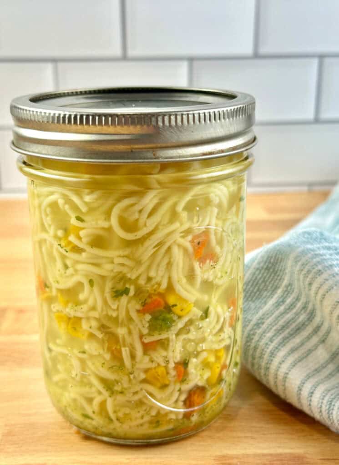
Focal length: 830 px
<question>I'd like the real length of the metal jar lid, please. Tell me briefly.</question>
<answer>Somewhere around 83 mm.</answer>
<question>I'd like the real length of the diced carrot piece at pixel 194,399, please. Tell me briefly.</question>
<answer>Somewhere around 13 mm.</answer>
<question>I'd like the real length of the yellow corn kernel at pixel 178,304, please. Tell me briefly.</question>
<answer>Somewhere around 11 mm.</answer>
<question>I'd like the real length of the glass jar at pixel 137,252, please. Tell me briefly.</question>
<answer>Somewhere around 131 mm.</answer>
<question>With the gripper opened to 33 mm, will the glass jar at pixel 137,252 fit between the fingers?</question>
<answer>No</answer>
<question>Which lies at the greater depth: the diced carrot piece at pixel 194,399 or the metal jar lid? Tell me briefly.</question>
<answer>Probably the diced carrot piece.</answer>
